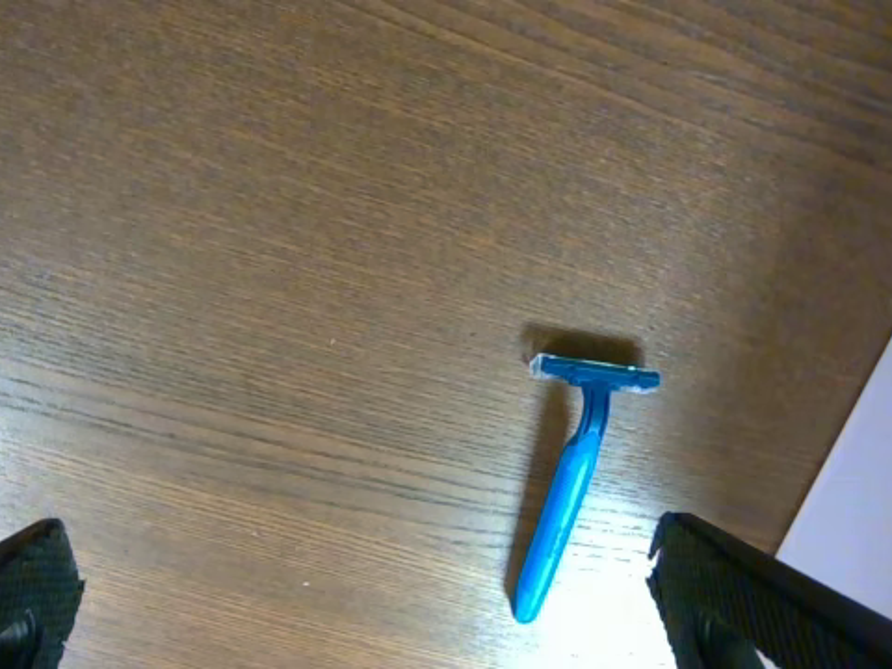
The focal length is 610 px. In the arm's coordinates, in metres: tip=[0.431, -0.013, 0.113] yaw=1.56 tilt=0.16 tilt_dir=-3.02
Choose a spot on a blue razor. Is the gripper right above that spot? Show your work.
Blue razor: pixel (599, 378)
Spot straight below the gripper: (377, 329)
Error right in the picture ≈ 0.076 m
Error up in the picture ≈ -0.012 m
Picture right, in the arm's axes = (cos(yaw), sin(yaw)) = (cos(1.56), sin(1.56)) = (0.011, 1.000)
Picture up, in the arm's axes = (-sin(yaw), cos(yaw)) = (-1.000, 0.011)
Move = error right × picture right + error up × picture up = 0.076 × (0.011, 1.000) + (-0.012) × (-1.000, 0.011) = (0.013, 0.076) m
Target = tip + move = (0.431, -0.013) + (0.013, 0.076) = (0.444, 0.063) m
Distance to move = √(0.013² + 0.076²) = 0.077 m
Lined up (within 0.02 m)? 0.077 ≥ 0.02, so no
